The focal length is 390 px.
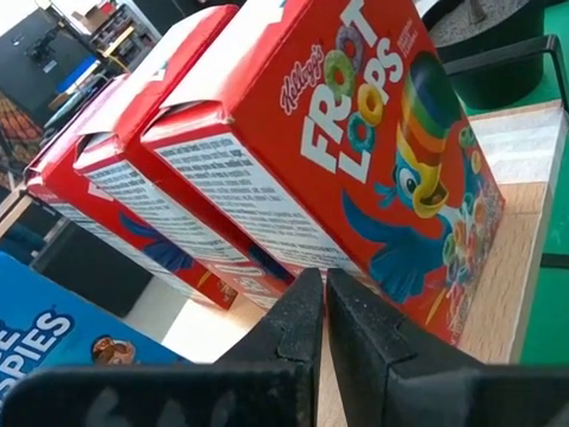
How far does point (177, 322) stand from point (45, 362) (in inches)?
3.83

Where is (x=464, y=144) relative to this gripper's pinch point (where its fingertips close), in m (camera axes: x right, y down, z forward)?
(0.050, -0.044, 0.021)

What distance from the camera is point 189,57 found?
122 mm

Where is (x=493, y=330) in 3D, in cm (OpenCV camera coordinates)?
(7.3, 4.1, 13.3)

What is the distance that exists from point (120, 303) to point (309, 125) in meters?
2.53

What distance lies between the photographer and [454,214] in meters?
0.13

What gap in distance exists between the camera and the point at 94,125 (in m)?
0.12

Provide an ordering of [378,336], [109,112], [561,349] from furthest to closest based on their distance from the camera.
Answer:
[561,349] > [109,112] > [378,336]

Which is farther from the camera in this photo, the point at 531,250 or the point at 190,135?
the point at 531,250

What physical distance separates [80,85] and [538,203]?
325.0 cm

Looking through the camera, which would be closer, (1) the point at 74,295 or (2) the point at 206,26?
(2) the point at 206,26

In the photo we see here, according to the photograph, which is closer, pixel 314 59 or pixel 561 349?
pixel 314 59

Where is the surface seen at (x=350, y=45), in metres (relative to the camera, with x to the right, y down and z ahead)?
(0.016, -0.040, 0.091)

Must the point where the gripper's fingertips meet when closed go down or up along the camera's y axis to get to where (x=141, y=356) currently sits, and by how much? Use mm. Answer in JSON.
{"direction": "down", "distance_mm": 49}

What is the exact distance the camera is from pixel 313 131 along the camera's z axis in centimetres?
8.5

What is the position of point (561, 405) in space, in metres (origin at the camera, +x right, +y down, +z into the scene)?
(0.026, 0.018, 0.035)

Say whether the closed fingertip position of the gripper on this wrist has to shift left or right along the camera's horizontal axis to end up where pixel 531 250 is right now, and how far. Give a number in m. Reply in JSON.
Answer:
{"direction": "right", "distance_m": 0.082}

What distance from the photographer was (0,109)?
281.7cm

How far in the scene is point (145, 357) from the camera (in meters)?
0.19

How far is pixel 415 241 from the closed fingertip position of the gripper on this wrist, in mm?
30

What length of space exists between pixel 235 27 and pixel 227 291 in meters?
0.16

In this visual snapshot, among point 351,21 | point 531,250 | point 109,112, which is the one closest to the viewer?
point 351,21

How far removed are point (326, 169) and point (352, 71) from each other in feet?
0.08

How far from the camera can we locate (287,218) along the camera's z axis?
94 mm

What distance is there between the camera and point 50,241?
2261 millimetres

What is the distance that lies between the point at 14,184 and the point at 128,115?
3266 millimetres

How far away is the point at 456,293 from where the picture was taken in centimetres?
13.3
